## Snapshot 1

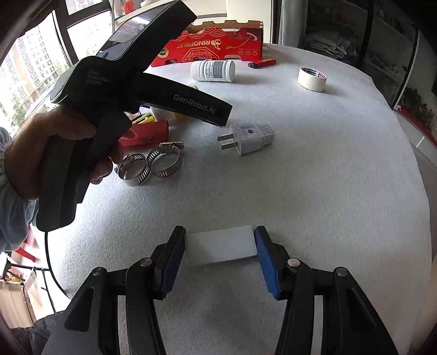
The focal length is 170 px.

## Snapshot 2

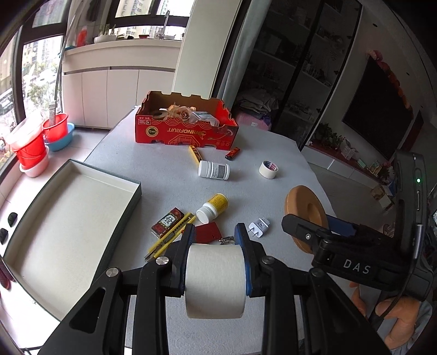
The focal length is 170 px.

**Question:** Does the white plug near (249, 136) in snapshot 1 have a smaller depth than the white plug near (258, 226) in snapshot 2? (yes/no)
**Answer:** Yes

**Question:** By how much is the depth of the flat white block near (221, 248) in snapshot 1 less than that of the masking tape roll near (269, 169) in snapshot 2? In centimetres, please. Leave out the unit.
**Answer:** 39.0

